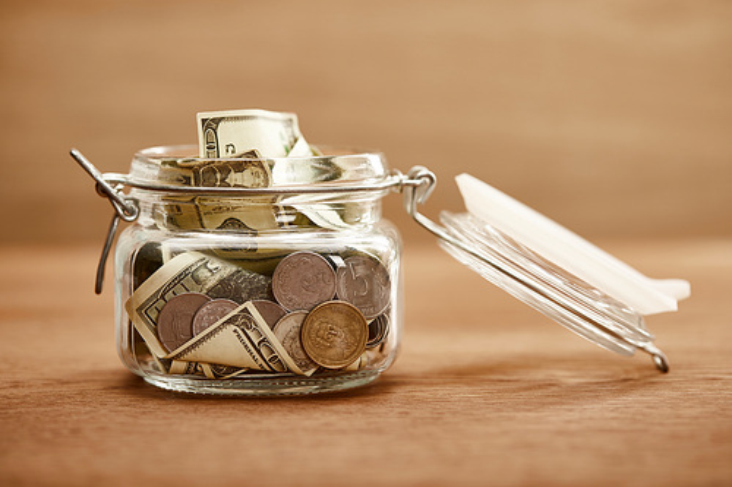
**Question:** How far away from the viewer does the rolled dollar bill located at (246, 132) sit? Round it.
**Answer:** 50 cm

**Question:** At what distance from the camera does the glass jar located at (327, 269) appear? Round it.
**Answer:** 47 cm

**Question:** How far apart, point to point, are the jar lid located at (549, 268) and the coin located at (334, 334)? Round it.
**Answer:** 9 cm

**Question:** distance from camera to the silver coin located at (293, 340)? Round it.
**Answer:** 46 cm

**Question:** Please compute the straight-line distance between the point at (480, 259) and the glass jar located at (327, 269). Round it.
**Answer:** 6 cm

